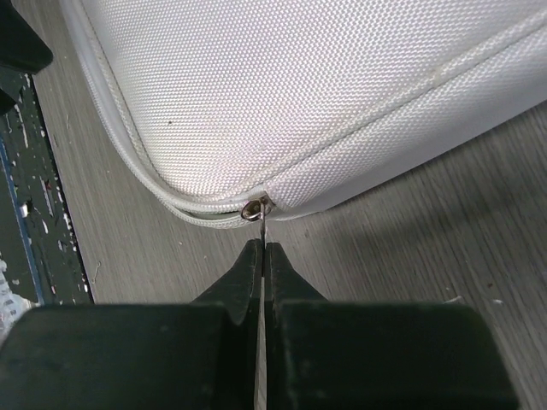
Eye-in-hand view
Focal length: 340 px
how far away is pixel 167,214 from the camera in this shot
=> It's 25.7 centimetres away.
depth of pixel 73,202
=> Pixel 73,202 sits about 29.8 centimetres away.
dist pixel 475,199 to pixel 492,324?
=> It comes to 6.7 centimetres.
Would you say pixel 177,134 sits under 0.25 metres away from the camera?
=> Yep
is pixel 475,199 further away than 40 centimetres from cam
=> Nope
